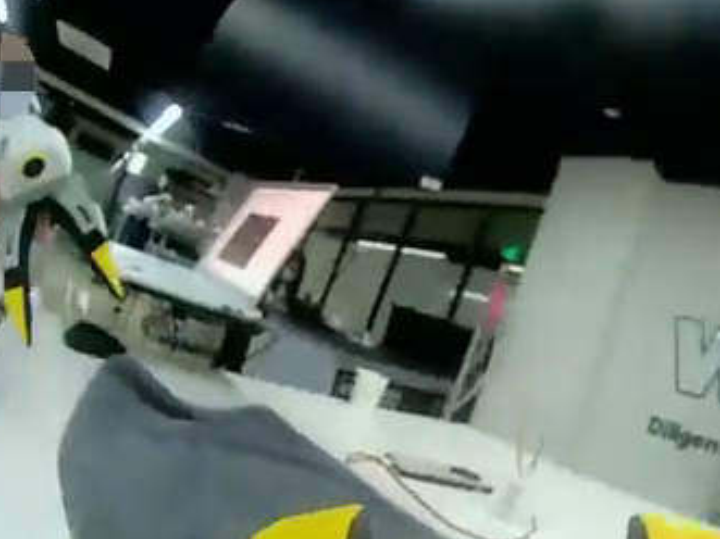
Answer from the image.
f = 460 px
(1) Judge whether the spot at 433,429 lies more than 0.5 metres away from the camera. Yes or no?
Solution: Yes
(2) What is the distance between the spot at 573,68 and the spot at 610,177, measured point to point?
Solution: The direct distance between the spot at 573,68 and the spot at 610,177 works out to 0.85 metres.
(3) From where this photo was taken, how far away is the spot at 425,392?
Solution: The scene depth at the spot at 425,392 is 3.01 metres.
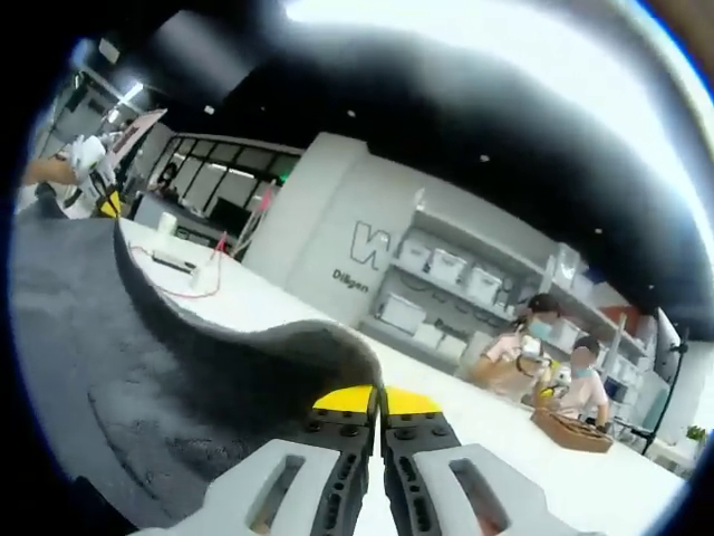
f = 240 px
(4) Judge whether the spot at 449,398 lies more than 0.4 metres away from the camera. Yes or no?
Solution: Yes
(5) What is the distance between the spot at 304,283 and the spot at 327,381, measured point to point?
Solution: The direct distance between the spot at 304,283 and the spot at 327,381 works out to 2.72 metres.
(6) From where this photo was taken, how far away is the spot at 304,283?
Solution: The scene depth at the spot at 304,283 is 2.74 metres.
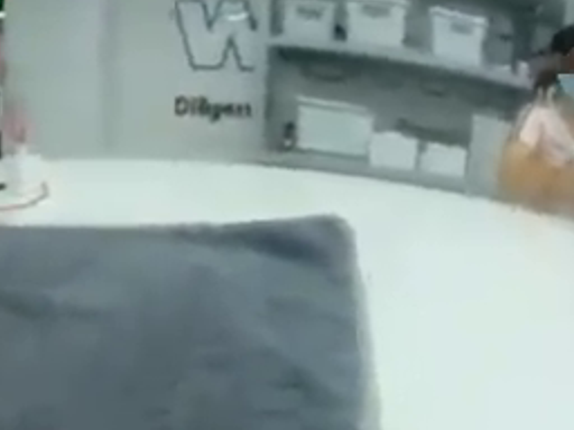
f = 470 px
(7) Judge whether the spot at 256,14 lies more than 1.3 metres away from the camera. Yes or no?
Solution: Yes
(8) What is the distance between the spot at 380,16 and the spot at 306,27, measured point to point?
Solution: The direct distance between the spot at 380,16 and the spot at 306,27 works out to 0.38 metres.
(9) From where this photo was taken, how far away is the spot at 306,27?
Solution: The scene depth at the spot at 306,27 is 2.21 metres.
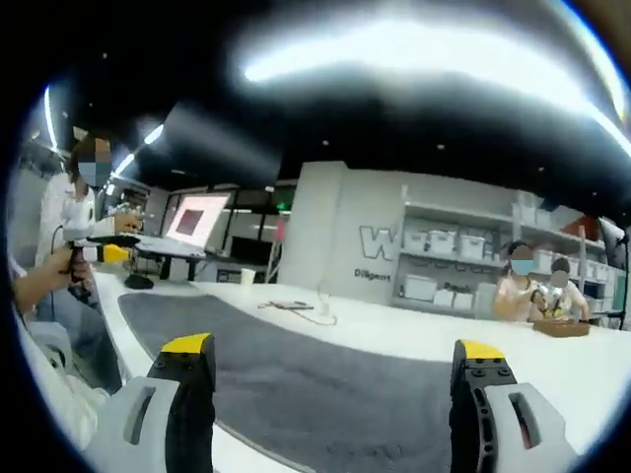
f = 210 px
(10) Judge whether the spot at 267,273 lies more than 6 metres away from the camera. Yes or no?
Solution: No
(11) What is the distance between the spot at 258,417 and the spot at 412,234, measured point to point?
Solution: The direct distance between the spot at 258,417 and the spot at 412,234 works out to 2.43 metres.
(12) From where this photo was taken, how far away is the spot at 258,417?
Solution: The scene depth at the spot at 258,417 is 0.15 metres.
